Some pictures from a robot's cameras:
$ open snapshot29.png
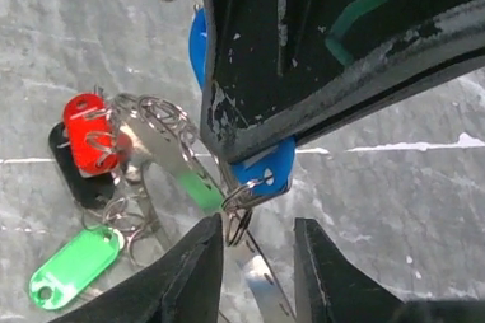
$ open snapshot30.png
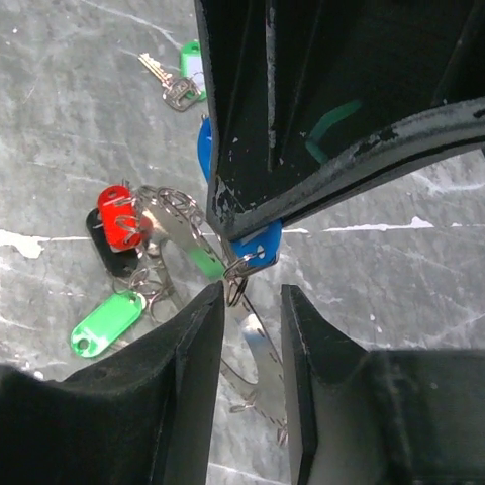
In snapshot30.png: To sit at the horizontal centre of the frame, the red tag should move right.
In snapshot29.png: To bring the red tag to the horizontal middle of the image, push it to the right.
